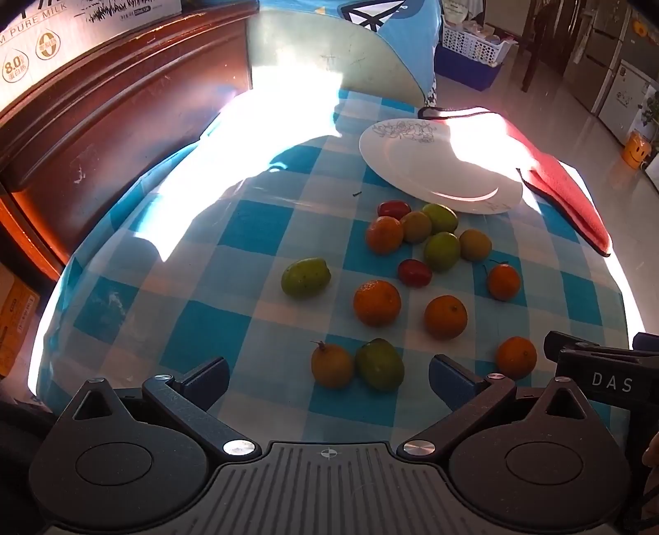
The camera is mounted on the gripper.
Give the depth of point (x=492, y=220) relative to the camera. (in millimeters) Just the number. 292
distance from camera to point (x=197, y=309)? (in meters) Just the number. 0.226
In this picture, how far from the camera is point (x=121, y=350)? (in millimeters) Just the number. 203
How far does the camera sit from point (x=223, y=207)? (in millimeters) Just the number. 288
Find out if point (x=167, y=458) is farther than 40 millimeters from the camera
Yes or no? Yes
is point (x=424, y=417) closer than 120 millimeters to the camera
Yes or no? No
